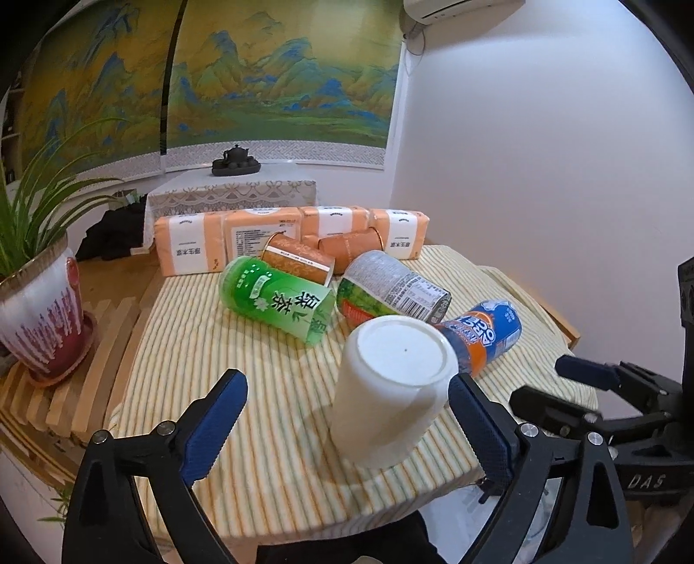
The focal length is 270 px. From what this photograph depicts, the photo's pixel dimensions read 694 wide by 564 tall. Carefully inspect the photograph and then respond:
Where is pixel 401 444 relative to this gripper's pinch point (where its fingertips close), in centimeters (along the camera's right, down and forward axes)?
(3.4, 6.0, 1.9)

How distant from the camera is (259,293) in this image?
252 mm

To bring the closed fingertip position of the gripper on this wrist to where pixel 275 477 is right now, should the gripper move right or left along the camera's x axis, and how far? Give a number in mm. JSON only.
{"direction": "left", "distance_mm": 52}

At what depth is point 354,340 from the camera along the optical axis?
14.9 cm

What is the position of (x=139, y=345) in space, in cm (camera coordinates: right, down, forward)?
(-23.3, 5.6, 22.8)

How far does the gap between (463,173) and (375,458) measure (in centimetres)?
136.2

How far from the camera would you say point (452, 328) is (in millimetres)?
219

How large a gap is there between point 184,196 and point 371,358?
3.415ft

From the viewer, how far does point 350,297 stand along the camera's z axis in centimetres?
26.4

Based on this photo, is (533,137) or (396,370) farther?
(533,137)

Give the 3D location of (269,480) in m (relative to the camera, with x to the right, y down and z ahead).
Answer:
(-0.056, 0.130, 0.149)

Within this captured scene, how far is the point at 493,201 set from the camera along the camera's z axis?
101.6cm

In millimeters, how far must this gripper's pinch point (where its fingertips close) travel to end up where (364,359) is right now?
10

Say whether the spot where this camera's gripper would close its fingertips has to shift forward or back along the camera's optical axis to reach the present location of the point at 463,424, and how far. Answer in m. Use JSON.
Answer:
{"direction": "back", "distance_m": 0.038}

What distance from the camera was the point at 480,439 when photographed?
77 millimetres

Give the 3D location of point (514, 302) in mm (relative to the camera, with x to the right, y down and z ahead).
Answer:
(295, 11, 409)

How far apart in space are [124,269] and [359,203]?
1.538 meters

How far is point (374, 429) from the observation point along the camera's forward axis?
0.140 meters

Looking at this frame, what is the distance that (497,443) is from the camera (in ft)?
0.214

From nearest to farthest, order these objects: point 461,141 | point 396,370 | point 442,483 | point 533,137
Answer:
1. point 396,370
2. point 442,483
3. point 533,137
4. point 461,141

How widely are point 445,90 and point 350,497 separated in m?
1.710

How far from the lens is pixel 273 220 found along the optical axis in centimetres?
35.9

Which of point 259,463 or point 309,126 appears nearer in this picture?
point 259,463

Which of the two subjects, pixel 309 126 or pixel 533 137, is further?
pixel 309 126

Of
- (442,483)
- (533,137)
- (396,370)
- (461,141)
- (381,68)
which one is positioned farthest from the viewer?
(381,68)

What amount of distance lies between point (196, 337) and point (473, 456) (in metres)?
0.295

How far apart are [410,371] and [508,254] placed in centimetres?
109.8
